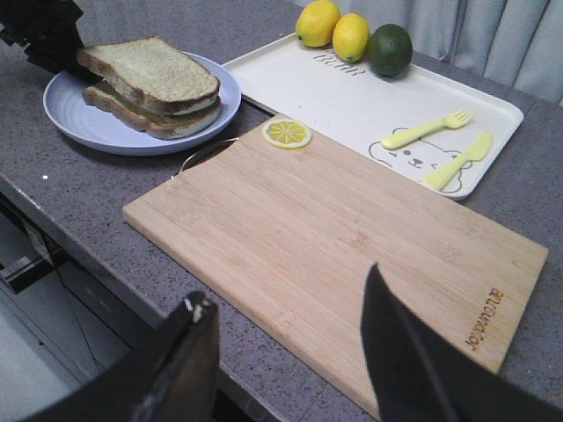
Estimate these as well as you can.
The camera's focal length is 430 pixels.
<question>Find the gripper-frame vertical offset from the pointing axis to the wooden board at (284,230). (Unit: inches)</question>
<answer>3.7 inches down.</answer>
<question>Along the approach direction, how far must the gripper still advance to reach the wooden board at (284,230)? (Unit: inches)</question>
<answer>10.4 inches forward.</answer>
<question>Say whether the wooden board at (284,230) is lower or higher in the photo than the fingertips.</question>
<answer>Higher.</answer>
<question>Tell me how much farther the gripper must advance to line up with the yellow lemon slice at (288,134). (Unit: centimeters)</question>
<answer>39.8 centimeters forward.</answer>
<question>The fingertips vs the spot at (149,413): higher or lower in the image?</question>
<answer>Higher.</answer>
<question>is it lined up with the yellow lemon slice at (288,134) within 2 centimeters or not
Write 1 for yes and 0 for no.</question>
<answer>0</answer>
